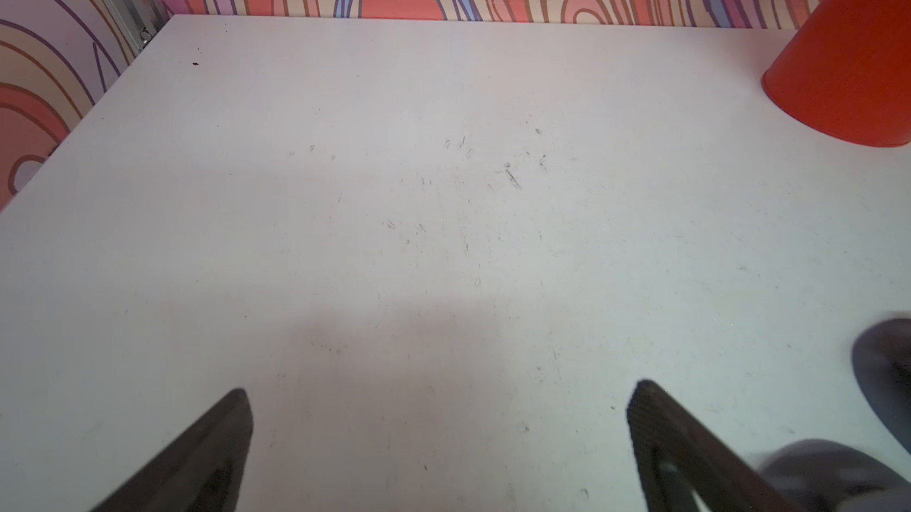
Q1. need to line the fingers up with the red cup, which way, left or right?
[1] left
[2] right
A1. [2] right

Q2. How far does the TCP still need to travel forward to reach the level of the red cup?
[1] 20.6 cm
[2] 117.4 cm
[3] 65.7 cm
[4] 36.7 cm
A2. [1] 20.6 cm

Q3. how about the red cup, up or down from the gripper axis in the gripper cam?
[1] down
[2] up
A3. [2] up

